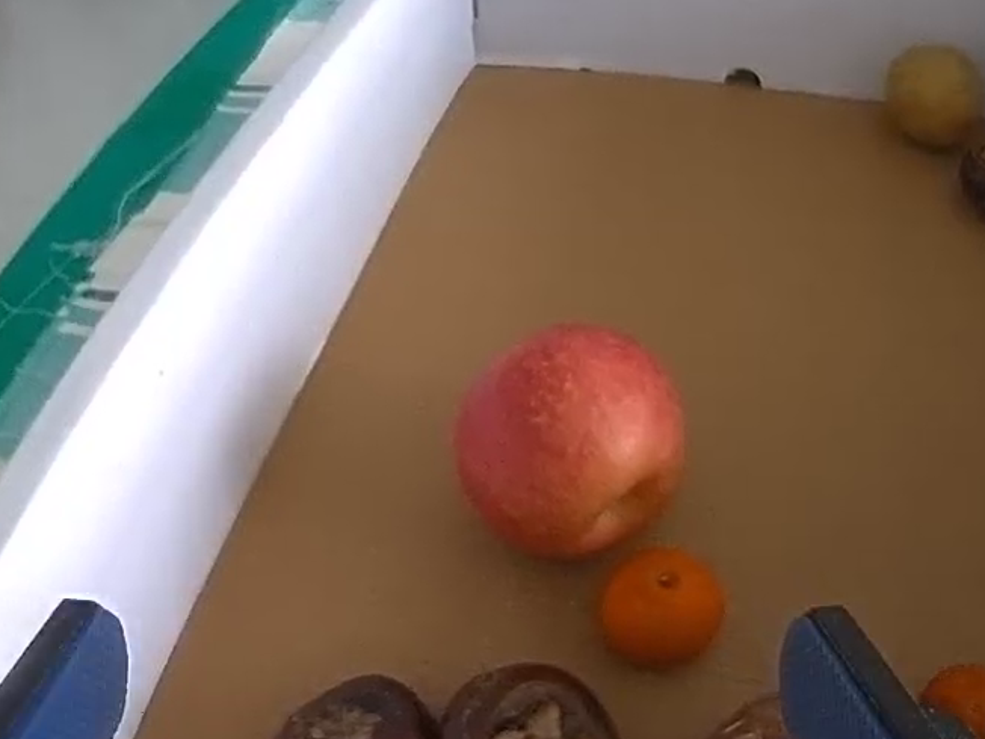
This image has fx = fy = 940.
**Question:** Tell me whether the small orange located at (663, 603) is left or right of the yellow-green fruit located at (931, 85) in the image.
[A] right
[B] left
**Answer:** B

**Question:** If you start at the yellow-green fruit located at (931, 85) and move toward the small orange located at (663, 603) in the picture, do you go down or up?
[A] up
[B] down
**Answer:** B

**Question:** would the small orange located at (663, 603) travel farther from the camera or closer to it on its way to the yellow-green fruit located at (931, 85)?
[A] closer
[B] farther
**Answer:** B

